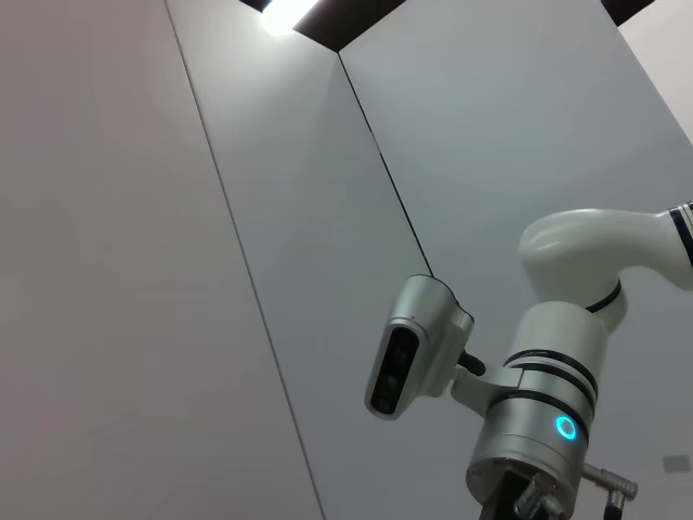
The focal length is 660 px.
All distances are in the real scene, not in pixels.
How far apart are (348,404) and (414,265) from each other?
37.9cm

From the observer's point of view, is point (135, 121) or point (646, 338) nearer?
point (135, 121)

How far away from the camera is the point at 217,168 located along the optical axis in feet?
2.626

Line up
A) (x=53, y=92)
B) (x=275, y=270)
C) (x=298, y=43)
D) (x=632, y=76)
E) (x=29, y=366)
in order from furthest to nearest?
(x=298, y=43) → (x=632, y=76) → (x=275, y=270) → (x=53, y=92) → (x=29, y=366)

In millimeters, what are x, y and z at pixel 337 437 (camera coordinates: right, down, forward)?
(-2, 191, 723)

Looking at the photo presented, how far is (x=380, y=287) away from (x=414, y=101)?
1.311 ft

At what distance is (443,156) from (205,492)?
2.449 feet

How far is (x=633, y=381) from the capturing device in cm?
90.7

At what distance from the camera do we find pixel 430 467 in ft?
2.714

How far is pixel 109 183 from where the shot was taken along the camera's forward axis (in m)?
0.645

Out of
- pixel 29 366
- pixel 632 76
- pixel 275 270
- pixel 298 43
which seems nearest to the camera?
pixel 29 366

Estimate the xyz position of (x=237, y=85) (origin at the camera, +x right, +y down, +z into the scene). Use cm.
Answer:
(-14.4, -25.2, 93.7)

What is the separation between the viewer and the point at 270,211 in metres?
0.844

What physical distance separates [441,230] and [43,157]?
2.236 ft

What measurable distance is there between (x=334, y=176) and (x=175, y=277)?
43.6 cm

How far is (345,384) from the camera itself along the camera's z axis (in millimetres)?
783

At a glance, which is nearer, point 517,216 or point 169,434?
point 169,434

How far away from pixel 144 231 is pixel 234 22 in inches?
19.65

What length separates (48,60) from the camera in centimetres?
66.0

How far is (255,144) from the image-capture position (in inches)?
35.31

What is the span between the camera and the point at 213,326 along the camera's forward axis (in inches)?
26.03

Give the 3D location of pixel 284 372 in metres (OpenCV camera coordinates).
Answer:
(-0.059, 0.117, 0.710)

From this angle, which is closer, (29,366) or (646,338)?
(29,366)
